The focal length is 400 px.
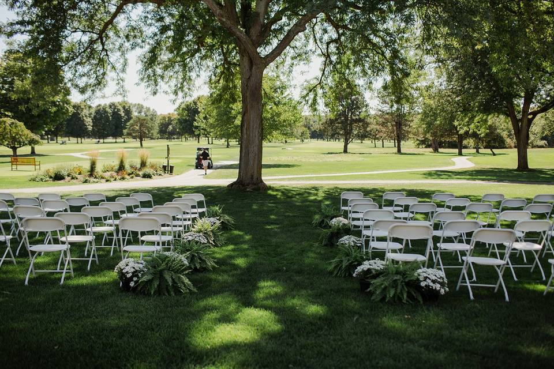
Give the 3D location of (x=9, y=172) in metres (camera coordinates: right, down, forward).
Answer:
(-20.30, -0.94, 30.38)

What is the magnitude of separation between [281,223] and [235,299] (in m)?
5.88

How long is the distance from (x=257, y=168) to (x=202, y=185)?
5.08 meters

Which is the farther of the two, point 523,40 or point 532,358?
point 523,40

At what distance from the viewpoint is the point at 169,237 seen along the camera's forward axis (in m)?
7.08

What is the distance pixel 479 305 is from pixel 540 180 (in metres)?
22.6

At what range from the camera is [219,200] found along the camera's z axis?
15117mm

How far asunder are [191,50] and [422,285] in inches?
605

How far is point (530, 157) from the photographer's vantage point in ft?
156

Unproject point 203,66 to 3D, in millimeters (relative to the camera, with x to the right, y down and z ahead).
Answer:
(-3623, -5810, 19703)

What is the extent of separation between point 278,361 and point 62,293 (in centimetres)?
345

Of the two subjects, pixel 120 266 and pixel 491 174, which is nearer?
pixel 120 266

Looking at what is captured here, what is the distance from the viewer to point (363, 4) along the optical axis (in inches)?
494

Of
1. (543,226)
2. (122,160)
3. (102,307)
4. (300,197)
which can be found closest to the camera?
(102,307)

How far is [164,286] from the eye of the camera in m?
5.44

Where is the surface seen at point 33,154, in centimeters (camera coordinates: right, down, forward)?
(-3387, -414, 5572)

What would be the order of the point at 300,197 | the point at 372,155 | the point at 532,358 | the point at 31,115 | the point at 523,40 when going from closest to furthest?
1. the point at 532,358
2. the point at 523,40
3. the point at 300,197
4. the point at 31,115
5. the point at 372,155

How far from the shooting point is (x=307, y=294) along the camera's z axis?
550 cm

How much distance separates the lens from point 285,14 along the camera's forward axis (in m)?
17.2

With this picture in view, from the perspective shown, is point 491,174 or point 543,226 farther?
point 491,174

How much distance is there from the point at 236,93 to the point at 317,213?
1124cm

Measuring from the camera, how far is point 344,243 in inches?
286

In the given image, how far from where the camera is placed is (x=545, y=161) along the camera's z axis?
136 feet
